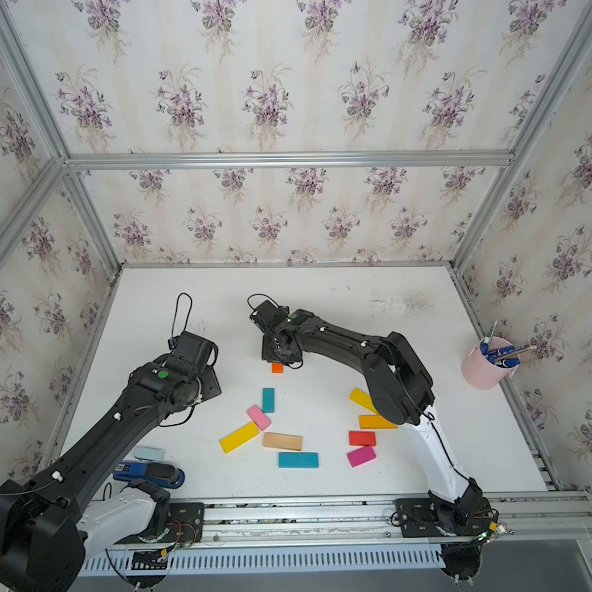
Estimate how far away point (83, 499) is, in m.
0.424
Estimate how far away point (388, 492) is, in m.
0.791
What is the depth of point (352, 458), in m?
0.835
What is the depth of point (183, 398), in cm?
59.0
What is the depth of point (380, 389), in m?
0.558
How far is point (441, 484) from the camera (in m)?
0.632
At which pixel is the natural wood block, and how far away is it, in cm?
(276, 441), 85.6 cm
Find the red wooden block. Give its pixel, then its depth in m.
(367, 437), 0.855 m
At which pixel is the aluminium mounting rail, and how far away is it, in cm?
(177, 521), 73.7 cm
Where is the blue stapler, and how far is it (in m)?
(173, 477), 0.799 m
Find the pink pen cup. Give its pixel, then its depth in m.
(478, 372), 0.893 m
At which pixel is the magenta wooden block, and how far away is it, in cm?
(361, 455), 83.5 cm
